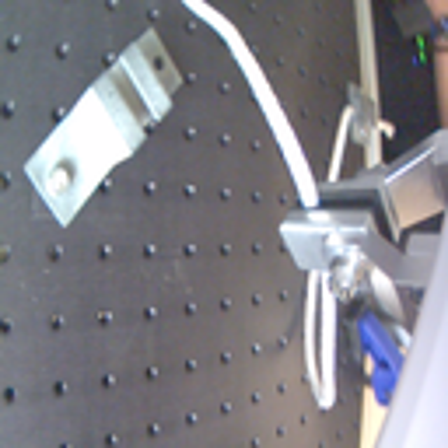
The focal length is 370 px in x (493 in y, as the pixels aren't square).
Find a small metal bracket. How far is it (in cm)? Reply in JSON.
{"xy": [106, 124], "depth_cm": 15.6}
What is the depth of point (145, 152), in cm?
19.1
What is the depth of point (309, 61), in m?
0.274
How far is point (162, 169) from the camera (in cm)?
19.7
